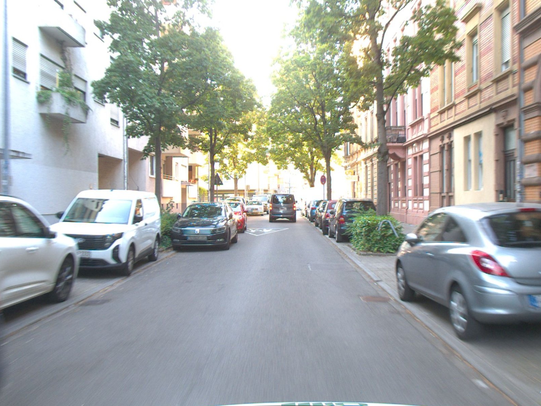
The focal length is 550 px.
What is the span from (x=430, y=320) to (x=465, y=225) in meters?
1.54

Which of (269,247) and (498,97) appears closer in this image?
(498,97)

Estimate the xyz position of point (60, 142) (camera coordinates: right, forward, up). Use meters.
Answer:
(-7.70, 20.36, 2.11)

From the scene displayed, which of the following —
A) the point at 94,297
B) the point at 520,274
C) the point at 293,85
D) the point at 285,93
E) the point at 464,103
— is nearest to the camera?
the point at 520,274

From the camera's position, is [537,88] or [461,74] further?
[461,74]

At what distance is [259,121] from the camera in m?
51.9

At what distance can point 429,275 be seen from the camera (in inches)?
288

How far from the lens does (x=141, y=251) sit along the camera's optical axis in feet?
42.2

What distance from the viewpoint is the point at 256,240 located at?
2163cm

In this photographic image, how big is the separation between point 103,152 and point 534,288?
22.4 metres

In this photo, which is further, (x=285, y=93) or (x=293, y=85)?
(x=293, y=85)

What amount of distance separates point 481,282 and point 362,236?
35.7 ft

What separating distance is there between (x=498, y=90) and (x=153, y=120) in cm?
1166

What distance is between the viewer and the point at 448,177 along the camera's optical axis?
872 inches

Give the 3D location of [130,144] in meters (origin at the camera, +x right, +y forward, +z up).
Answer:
(-7.48, 29.47, 2.98)

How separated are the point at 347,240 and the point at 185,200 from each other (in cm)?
2758

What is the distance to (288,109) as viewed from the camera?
3122 centimetres

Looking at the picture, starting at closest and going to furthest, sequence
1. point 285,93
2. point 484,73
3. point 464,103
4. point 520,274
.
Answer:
point 520,274
point 484,73
point 464,103
point 285,93

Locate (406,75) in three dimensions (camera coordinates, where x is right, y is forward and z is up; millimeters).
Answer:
(4229, 16778, 3767)

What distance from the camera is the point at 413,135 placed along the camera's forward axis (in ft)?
90.5

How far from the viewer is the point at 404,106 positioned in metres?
30.7

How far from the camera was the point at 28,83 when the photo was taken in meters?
18.0

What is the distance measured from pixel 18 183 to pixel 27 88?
121 inches
